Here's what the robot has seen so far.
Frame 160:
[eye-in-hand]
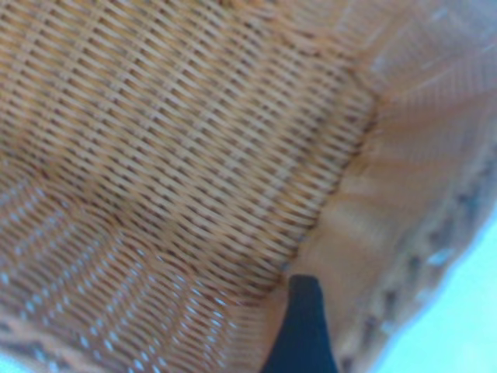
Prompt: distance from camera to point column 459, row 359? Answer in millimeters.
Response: 253 millimetres

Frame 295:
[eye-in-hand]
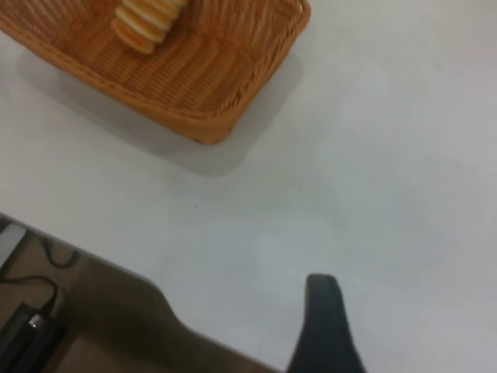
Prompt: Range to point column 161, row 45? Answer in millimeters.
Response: 569 millimetres

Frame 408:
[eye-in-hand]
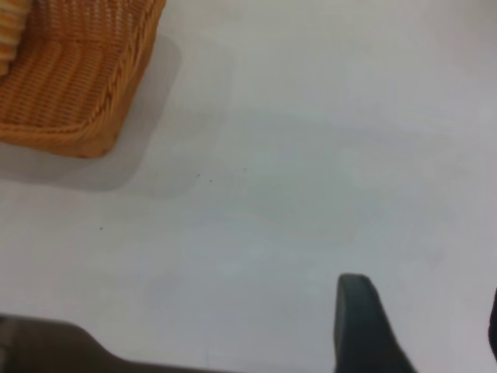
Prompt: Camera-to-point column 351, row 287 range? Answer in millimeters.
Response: 115 millimetres

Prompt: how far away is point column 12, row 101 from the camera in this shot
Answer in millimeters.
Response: 485 millimetres

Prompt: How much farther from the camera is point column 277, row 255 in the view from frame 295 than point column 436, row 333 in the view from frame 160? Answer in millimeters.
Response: 212 millimetres

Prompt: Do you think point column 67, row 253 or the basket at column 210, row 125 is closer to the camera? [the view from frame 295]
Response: the basket at column 210, row 125

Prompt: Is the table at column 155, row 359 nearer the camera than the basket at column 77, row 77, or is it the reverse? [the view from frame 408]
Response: the table

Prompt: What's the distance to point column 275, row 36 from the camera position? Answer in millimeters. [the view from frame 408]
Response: 554 millimetres

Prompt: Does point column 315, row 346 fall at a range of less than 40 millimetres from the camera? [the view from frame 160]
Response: no

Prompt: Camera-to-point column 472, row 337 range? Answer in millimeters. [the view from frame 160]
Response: 251 millimetres

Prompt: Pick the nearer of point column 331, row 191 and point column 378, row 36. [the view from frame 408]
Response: point column 331, row 191

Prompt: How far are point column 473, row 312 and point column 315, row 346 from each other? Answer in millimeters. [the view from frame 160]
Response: 195 millimetres

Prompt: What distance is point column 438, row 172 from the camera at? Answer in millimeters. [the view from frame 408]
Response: 482 millimetres

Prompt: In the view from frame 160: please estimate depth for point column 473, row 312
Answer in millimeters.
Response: 250 millimetres

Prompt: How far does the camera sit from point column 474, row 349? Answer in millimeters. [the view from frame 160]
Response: 251 millimetres

